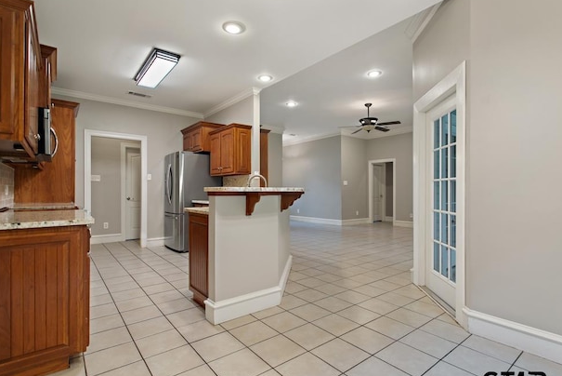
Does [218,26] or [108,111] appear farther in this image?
[108,111]

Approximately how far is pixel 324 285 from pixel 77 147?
4.45 metres

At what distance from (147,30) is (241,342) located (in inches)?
118

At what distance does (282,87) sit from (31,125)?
150 inches

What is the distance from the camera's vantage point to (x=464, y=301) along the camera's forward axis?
216 centimetres

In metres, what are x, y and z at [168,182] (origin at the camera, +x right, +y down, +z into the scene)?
(-2.04, -0.09, 5.16)

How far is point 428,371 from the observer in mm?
1628

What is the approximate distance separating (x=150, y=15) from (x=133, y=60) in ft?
3.73

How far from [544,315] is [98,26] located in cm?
432

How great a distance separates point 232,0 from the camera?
2.41m

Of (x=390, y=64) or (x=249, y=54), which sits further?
(x=390, y=64)

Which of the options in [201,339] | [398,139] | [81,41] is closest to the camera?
[201,339]

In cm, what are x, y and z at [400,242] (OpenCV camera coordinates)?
(241, 109, 577)

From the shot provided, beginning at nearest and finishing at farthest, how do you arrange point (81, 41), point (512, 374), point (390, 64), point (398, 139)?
point (512, 374) < point (81, 41) < point (390, 64) < point (398, 139)

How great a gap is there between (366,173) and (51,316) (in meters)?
8.55

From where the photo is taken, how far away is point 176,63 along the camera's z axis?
11.6ft

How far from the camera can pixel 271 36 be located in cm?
299

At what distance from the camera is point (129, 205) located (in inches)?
237

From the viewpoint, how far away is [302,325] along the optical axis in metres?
2.21

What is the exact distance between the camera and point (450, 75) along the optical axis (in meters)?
2.36

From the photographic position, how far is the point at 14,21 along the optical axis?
1.49 metres

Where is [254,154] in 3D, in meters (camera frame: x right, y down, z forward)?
(-0.43, -0.54, 4.57)

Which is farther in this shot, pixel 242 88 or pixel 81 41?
pixel 242 88
